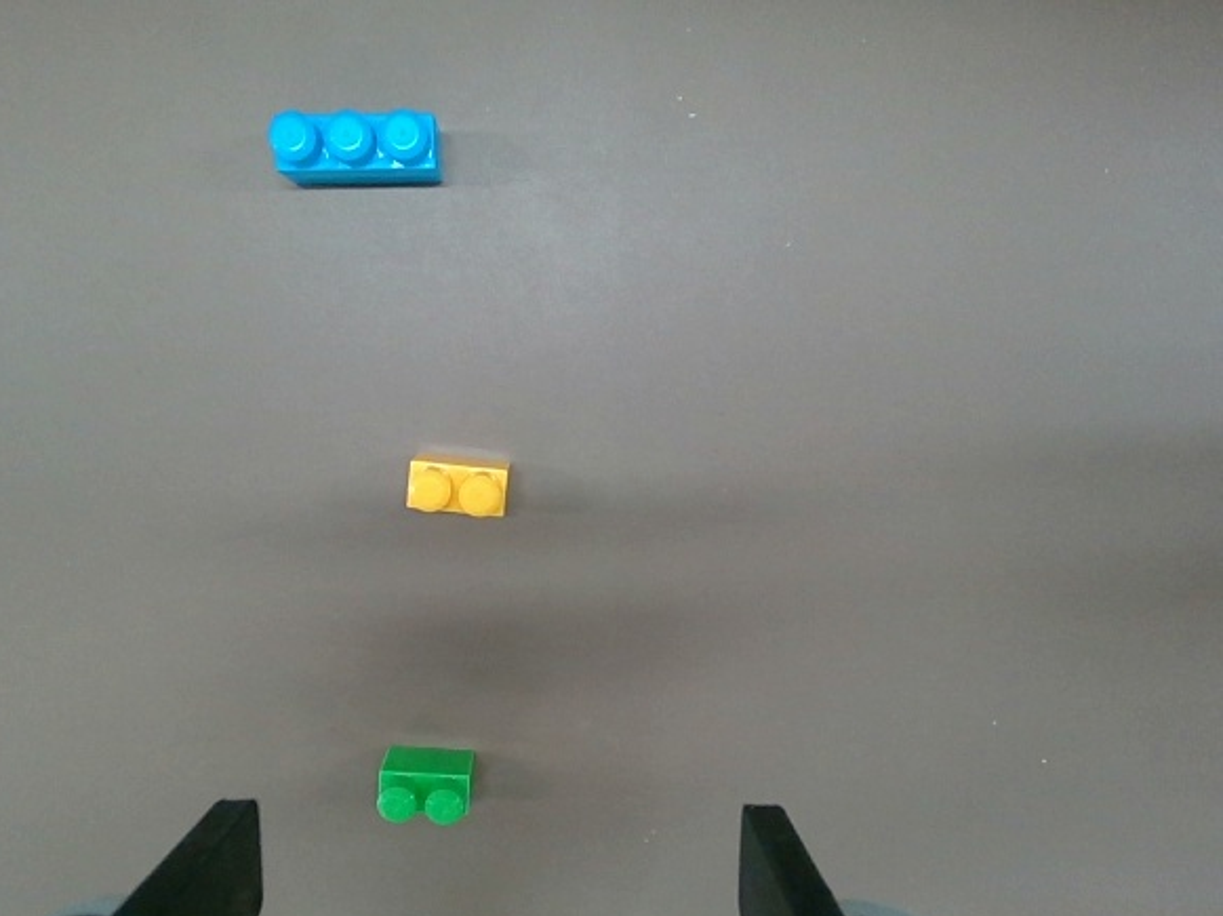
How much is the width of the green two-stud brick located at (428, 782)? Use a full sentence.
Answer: The green two-stud brick located at (428, 782) is roughly 6.6 cm across.
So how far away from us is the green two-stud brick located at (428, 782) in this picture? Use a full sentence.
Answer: The green two-stud brick located at (428, 782) lies at roughly 56.2 cm from the camera.
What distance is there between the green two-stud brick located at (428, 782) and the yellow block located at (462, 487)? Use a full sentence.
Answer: The Euclidean distance from the green two-stud brick located at (428, 782) to the yellow block located at (462, 487) measures 20.9 cm.
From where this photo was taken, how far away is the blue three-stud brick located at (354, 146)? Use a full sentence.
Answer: From the viewpoint of this photo, the blue three-stud brick located at (354, 146) is 46.8 cm away.
